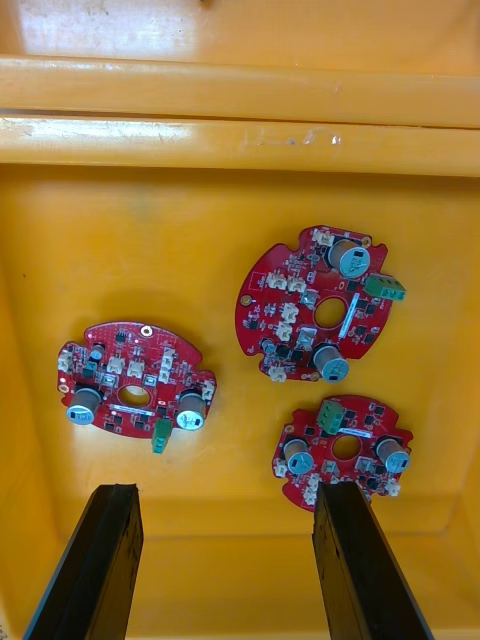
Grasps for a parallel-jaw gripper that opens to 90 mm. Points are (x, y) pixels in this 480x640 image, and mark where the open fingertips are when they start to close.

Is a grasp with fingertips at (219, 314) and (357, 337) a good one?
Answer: Yes

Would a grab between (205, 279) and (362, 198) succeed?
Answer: No

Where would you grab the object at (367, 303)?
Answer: [[218, 299], [370, 218]]

